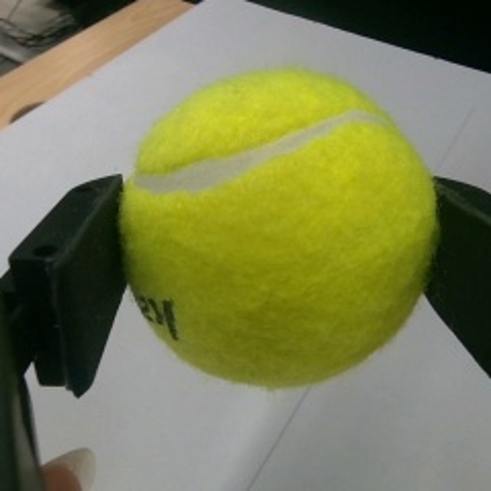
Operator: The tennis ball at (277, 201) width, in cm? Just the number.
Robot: 6.6
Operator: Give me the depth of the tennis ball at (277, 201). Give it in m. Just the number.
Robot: 0.080
